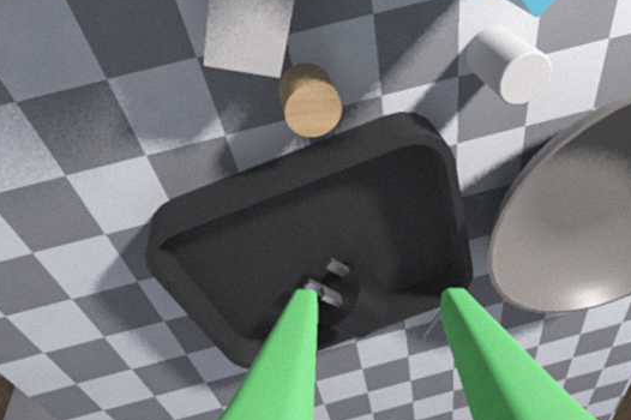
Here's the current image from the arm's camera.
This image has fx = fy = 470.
- how much do we shift the wrist sideways to center the fingers on the tray at [312, 226]
(in mm) Answer in JSON. Use signs: + is right.
- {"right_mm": -23}
- Gripper-to-cylinder at [508, 65] alignment offset, please. (in mm) Answer in JSON. Use signs: + is right and up.
- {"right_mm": 69, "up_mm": 37}
- For alignment with the bowl at [587, 211], is a rightward move of the end effector required? Answer in JSON.
- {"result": true}
- In the photo, does the cylinder at [310, 100] appear to the left of the hand? Answer in JSON.
- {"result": true}
- Out of the driver bit at [431, 324] and the charger at [349, 299], which is closer to the end effector? Answer in JSON.
- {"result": "charger"}
- If the hand keeps moving straight where it points, how far until the fingertips are level with the cylinder at [310, 100] in mm? Answer in JSON.
- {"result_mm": 135}
- Distance the end effector must still advance to draw even with the tray at [312, 226] in mm? Answer in JSON.
- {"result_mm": 182}
